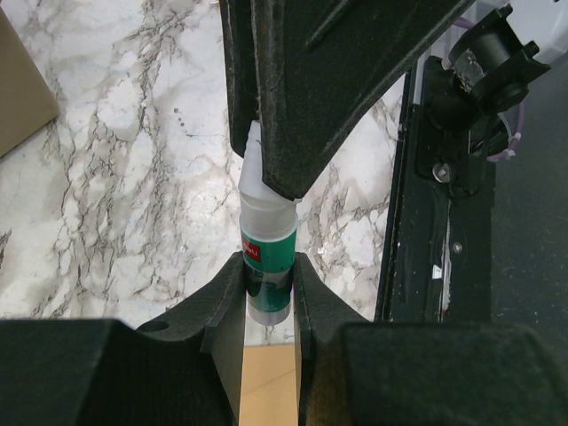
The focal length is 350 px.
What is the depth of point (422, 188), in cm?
43.8
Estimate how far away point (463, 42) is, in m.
0.365
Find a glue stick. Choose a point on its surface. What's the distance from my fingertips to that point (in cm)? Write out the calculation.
Where the fingertips would meet: at (271, 261), depth ≈ 14.9 cm
Glue stick: at (269, 217), depth ≈ 10.9 cm
Ahead = object depth - fingertip depth = 10.9 - 14.9 = -4.0 cm
Right of the fingertips ≈ 0.1 cm
Down from the fingertips ≈ -1.9 cm
Total distance = √(ahead² + right² + down²) = √((-4.0)² + 0.1² + (-1.9)²) = 4.4 cm
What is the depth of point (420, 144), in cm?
45.1
